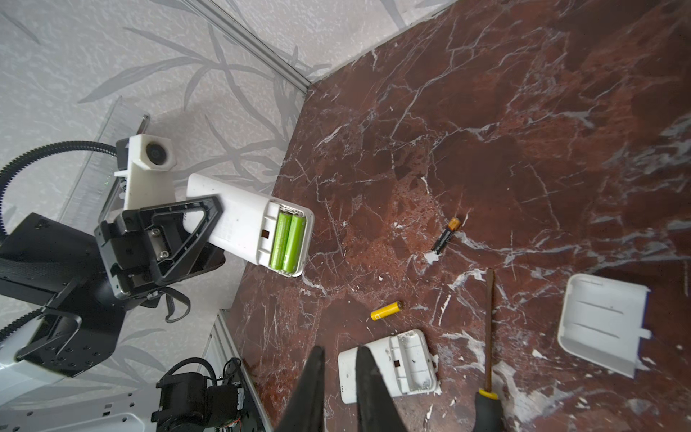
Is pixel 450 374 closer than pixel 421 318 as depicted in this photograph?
Yes

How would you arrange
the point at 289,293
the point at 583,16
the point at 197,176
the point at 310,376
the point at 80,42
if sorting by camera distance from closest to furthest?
the point at 310,376, the point at 197,176, the point at 583,16, the point at 289,293, the point at 80,42

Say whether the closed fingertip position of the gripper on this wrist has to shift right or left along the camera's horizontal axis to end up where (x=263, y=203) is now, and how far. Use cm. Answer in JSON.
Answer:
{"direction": "left", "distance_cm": 5.5}

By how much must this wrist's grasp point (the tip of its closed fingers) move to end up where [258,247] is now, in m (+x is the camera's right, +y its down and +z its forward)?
(-0.061, -0.028, 0.099)

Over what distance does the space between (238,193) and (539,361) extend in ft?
0.89

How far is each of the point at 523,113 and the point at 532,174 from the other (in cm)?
6.8

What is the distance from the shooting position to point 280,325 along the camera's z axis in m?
0.49

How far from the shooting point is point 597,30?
0.748 feet

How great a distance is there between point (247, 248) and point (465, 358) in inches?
8.76

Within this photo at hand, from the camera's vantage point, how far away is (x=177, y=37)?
0.62 meters

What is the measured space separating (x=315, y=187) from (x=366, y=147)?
152mm

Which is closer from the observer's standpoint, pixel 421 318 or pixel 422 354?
pixel 422 354

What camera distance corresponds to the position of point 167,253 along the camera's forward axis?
0.22m

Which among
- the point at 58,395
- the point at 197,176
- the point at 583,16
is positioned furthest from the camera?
the point at 58,395

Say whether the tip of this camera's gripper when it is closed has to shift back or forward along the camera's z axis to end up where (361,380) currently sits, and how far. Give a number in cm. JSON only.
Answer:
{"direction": "back", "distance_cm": 2.2}

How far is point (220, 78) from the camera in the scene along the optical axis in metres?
0.68

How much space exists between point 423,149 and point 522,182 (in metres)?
0.13

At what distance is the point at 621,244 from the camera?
178 millimetres

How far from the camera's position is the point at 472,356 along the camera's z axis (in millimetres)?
227

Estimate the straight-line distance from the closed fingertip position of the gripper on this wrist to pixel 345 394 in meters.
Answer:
0.26

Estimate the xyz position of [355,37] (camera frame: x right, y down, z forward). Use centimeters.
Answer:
(4.5, -39.5, 57.0)

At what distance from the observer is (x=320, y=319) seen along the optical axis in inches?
15.74

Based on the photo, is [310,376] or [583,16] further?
[583,16]

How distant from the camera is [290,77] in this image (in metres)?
0.77

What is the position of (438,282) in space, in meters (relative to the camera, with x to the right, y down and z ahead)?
(0.114, 0.067, 0.272)

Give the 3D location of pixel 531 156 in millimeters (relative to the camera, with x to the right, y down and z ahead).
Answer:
(192, -57, 239)

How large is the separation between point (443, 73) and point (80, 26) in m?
0.75
